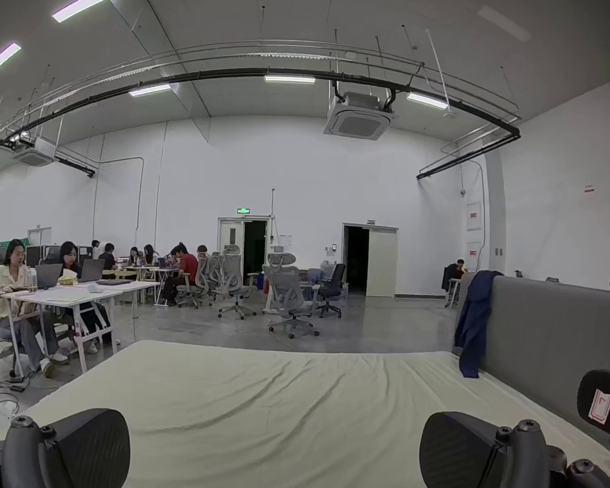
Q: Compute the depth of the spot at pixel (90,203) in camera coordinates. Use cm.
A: 680 cm
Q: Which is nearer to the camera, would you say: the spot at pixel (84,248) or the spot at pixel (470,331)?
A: the spot at pixel (470,331)
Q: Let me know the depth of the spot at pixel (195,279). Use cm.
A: 459 cm
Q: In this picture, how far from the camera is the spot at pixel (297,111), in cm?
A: 731 cm
